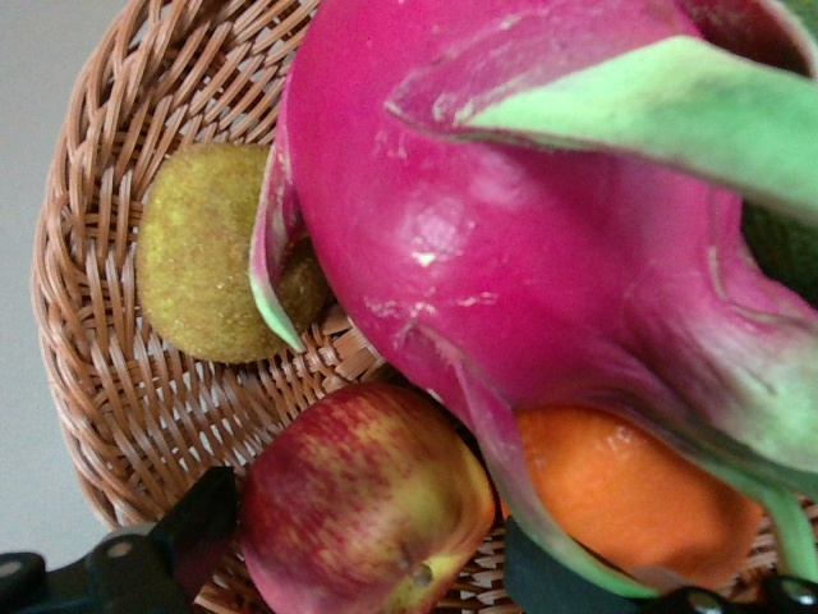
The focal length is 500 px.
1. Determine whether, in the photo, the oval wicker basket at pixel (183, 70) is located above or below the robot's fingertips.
above
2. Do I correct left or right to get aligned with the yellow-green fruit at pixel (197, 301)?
left
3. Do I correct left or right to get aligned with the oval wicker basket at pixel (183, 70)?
left
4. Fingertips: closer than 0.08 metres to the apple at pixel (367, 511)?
yes
